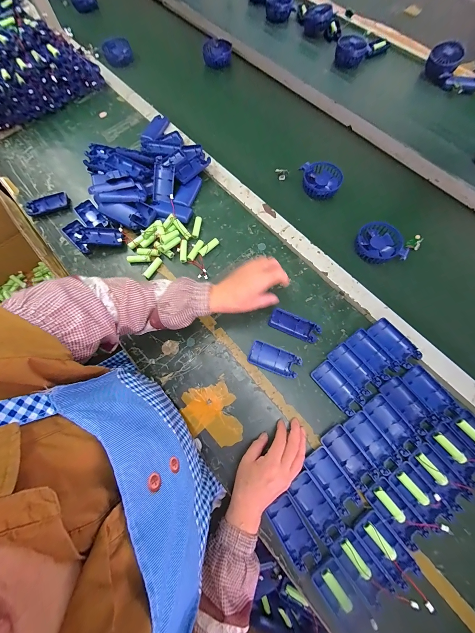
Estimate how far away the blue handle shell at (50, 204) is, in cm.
58.9
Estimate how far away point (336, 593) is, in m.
0.339
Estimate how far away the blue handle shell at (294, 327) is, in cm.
46.7
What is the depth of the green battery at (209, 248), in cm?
54.1
